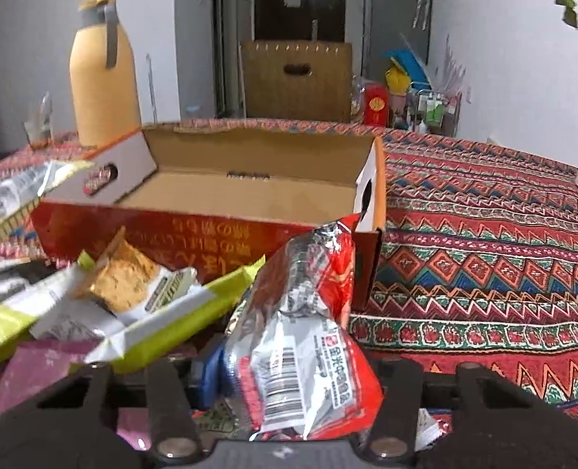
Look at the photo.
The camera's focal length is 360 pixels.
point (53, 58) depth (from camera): 2.51 m
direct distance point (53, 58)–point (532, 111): 3.59 m
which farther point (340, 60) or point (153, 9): Point (153, 9)
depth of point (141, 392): 0.08 m
